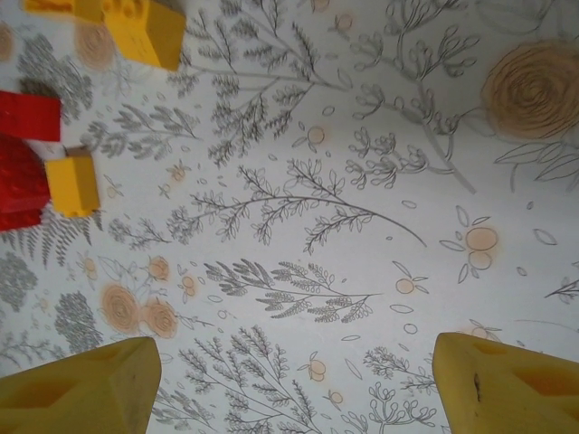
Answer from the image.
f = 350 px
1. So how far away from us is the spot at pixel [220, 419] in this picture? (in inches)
9.7 inches
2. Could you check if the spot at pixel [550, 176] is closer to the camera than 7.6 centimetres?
No
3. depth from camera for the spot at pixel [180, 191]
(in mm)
227 millimetres
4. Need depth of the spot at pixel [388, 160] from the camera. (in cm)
17.2 centimetres
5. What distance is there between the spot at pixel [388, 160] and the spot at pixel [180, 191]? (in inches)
5.2 inches
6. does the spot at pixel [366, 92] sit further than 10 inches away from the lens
No
